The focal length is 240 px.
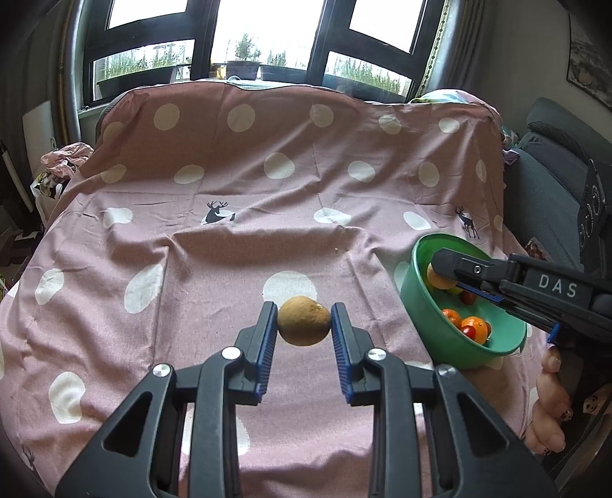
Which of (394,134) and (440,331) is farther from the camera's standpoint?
(394,134)

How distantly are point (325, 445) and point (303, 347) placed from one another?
0.354 feet

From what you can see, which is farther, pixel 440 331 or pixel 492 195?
pixel 492 195

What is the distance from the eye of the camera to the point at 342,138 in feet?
1.73

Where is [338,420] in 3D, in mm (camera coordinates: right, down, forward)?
(29, 158, 177)

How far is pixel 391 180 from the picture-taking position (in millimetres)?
534

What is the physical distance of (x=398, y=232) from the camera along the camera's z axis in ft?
1.36

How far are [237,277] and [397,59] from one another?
1.42m

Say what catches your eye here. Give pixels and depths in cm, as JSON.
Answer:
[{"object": "pink cloth", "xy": [229, 249], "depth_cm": 29.5}, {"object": "brownish-yellow fruit", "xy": [303, 321], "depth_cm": 10.9}]

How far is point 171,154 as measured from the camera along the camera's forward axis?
432 millimetres

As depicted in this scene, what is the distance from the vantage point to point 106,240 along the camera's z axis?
10.36 inches

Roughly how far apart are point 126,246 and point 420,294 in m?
0.37

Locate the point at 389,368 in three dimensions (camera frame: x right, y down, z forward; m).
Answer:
(0.028, 0.040, 0.069)

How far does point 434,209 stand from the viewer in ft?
1.69

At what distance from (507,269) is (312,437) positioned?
19.9 cm

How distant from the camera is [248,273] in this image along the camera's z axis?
293mm

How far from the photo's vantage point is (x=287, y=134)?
49.0 cm
